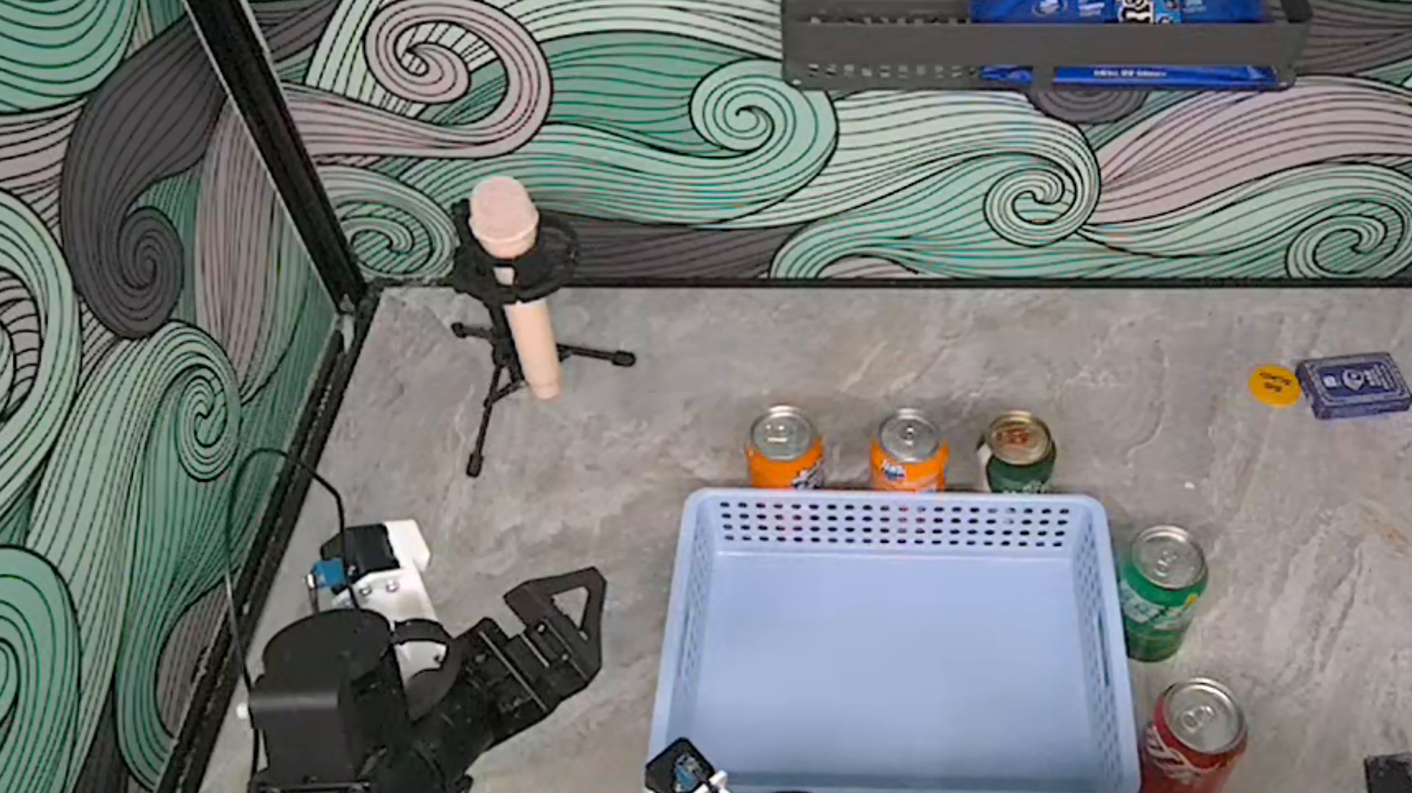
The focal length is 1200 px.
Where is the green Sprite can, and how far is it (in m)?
(1162, 581), 0.890 m
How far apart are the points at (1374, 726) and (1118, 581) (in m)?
0.236
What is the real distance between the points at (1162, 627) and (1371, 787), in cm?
45.4
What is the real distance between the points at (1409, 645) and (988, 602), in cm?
34.2
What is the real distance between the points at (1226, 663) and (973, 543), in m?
0.225
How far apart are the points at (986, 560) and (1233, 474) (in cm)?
25.9
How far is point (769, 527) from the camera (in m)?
1.005
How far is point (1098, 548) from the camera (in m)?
0.944
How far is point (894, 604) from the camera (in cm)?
100.6
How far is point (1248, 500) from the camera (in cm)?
107.2
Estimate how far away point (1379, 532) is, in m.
1.044
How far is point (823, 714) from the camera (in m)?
0.923
